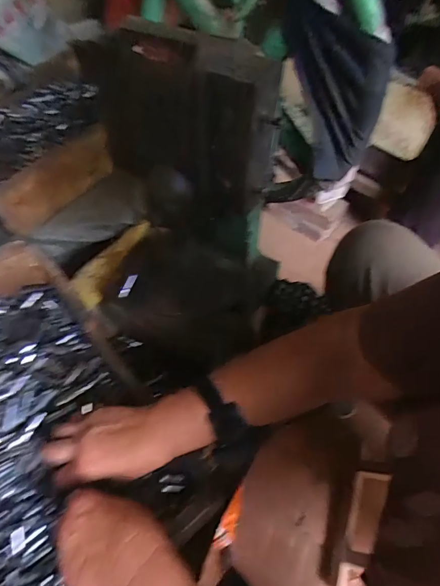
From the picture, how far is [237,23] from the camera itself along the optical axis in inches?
37.63

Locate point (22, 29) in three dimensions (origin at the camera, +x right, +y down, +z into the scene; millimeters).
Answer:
(-666, -890, 1314)

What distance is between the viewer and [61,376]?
1.708 feet

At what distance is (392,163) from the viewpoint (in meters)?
1.06

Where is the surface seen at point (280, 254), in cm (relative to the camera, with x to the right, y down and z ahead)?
(21.1, -13.4, 133.1)

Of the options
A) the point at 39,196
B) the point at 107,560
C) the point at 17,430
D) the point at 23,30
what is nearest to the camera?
the point at 107,560

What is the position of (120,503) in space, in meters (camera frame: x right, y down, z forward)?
(-0.090, 0.190, 0.347)

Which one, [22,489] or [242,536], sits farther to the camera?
[242,536]

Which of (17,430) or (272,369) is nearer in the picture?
(272,369)

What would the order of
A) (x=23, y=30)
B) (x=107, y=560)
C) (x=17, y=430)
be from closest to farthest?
1. (x=107, y=560)
2. (x=17, y=430)
3. (x=23, y=30)

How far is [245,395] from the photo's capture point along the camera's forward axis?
0.41m

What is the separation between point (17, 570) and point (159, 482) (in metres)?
0.16

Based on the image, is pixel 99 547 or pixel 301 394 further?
pixel 301 394

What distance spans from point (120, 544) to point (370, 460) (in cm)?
64.2

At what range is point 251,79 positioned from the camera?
18.37 inches

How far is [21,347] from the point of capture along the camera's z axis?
0.53 metres

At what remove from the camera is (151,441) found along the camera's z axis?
39.0 cm

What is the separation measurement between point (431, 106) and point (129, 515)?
976mm

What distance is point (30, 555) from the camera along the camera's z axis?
15.69 inches

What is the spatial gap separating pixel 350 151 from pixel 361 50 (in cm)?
10.8

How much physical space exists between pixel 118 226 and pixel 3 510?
1.642ft

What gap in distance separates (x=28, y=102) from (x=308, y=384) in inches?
32.17

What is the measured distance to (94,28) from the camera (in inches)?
57.25
